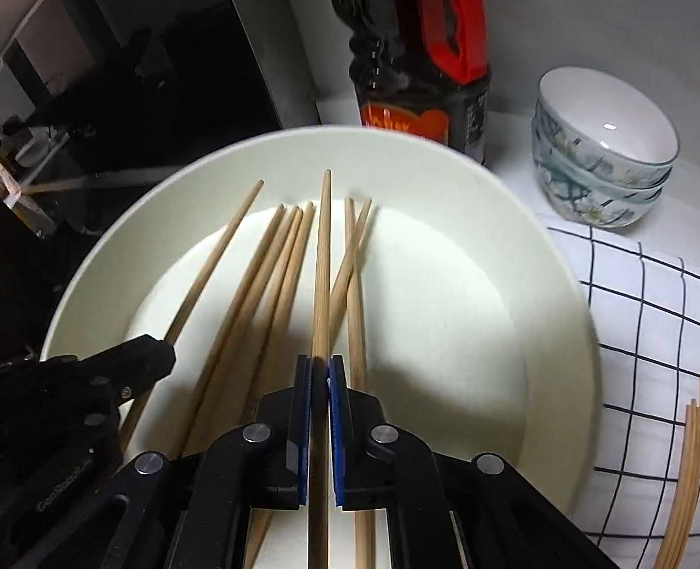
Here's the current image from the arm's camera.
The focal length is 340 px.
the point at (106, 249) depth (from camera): 0.18 m
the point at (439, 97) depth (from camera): 0.18 m
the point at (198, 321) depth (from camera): 0.20 m
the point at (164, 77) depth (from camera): 0.23 m
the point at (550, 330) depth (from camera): 0.13 m
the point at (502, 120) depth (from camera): 0.26 m
